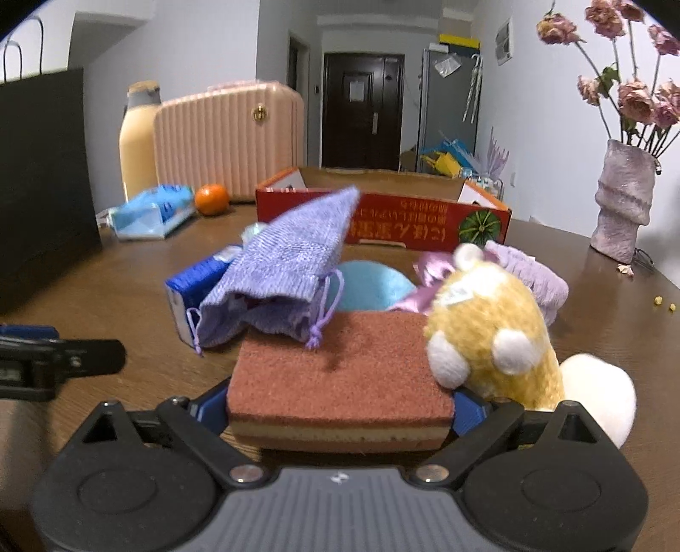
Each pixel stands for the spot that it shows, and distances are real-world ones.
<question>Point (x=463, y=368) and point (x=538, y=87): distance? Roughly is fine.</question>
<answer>70 in.</answer>
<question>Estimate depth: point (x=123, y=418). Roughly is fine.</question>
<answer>3 in.</answer>
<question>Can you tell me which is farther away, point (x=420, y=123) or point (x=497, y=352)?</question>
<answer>Point (x=420, y=123).</answer>
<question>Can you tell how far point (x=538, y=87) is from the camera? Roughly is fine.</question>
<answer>43 in.</answer>
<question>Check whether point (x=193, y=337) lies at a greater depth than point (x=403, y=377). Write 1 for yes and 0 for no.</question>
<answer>1</answer>
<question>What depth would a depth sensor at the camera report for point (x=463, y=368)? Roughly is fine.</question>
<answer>4 in.</answer>
